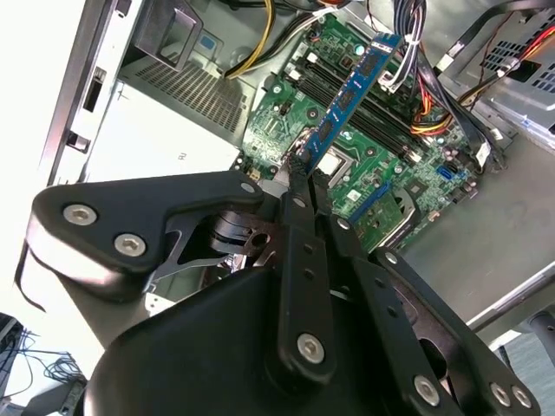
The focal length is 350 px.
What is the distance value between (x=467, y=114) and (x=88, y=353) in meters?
0.302

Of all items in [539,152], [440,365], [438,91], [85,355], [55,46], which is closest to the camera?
[85,355]

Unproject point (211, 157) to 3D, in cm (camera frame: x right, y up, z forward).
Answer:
(-4.1, 3.1, 21.9)

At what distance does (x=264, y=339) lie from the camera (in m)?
0.069

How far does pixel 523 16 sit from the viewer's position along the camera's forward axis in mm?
284

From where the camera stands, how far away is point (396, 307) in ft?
0.286

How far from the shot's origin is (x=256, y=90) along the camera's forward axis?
1.122 ft

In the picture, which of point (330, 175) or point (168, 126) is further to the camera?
point (330, 175)

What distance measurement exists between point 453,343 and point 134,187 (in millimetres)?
93

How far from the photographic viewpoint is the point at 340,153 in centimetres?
36.1

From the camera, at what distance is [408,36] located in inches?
9.76

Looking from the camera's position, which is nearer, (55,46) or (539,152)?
(55,46)

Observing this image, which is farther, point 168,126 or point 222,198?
point 168,126

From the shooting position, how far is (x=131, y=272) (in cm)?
6.7

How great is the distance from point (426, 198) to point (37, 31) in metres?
0.374

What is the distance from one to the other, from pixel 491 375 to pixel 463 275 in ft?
0.955

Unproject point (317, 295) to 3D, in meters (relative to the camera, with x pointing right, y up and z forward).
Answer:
(0.009, -0.020, 0.078)

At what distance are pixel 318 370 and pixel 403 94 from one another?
0.308m

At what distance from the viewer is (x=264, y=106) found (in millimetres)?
342

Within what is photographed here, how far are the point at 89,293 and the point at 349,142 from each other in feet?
1.059

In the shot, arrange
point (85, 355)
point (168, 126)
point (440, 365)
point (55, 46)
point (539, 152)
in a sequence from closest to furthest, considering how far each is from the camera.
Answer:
1. point (85, 355)
2. point (440, 365)
3. point (55, 46)
4. point (168, 126)
5. point (539, 152)

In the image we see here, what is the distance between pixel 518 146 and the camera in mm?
351

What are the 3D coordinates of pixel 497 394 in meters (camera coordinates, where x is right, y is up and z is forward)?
(0.051, -0.043, 0.078)
